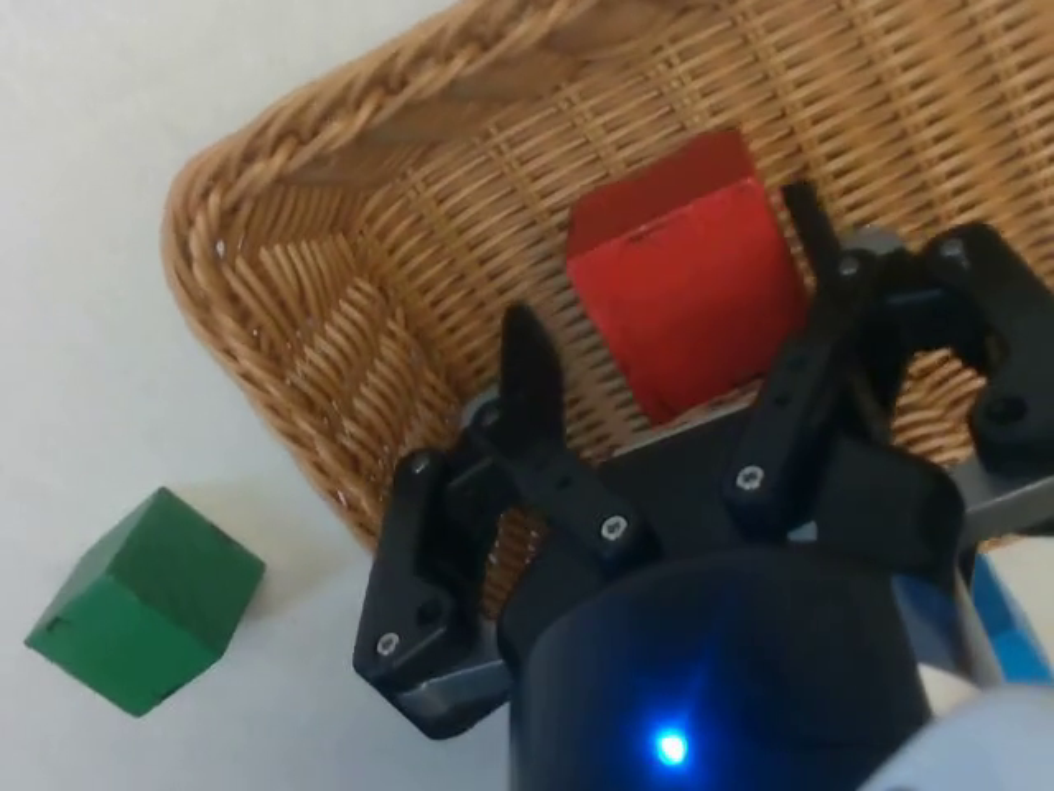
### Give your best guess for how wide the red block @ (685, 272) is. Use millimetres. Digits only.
49

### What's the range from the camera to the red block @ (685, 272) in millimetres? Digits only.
238

